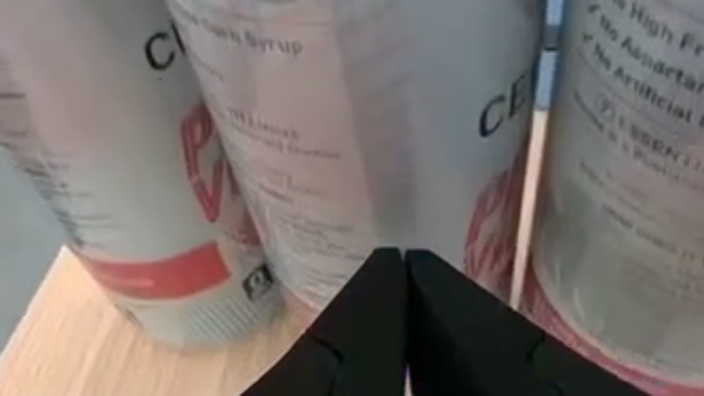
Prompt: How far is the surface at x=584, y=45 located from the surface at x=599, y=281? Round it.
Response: About 0.04 meters

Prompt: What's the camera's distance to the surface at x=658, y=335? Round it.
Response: About 0.11 meters

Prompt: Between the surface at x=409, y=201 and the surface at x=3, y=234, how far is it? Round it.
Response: About 1.54 meters

